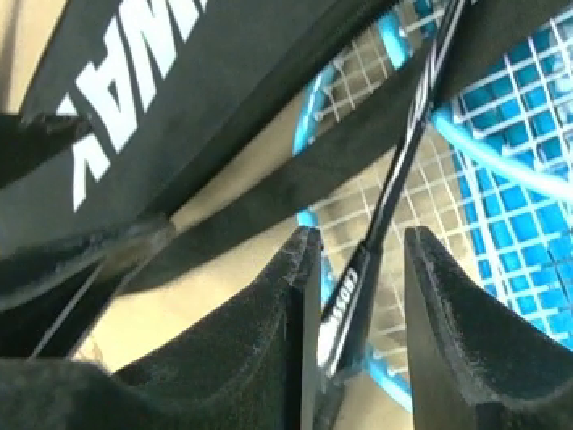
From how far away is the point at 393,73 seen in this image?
228 mm

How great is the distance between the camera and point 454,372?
7.5 cm

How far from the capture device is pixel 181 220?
36.1cm

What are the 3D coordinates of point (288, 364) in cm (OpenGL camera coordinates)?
(0.1, -2.0, -9.5)

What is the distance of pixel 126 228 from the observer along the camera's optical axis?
0.888 ft

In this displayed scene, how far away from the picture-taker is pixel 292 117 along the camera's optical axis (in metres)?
0.297

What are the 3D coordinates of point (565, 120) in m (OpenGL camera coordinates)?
(0.086, 0.029, -0.206)

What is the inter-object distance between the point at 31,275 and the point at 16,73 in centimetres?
24.8

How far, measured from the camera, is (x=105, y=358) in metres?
0.441

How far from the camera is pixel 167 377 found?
7.5 cm

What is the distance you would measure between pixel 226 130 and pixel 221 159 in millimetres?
16

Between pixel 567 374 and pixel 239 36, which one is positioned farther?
pixel 239 36

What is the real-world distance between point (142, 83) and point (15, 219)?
0.170 m

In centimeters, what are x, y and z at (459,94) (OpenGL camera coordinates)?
(5.8, 4.0, -22.7)

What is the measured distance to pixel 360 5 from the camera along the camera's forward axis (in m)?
0.230

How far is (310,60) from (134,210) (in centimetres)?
15.7

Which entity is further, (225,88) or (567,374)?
(225,88)

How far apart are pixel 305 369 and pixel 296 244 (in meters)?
0.023

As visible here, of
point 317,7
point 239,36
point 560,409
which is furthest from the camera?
point 239,36

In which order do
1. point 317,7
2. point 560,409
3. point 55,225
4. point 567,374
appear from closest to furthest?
1. point 560,409
2. point 567,374
3. point 317,7
4. point 55,225

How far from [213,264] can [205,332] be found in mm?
262

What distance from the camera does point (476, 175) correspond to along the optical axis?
0.234 meters

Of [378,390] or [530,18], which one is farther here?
[378,390]
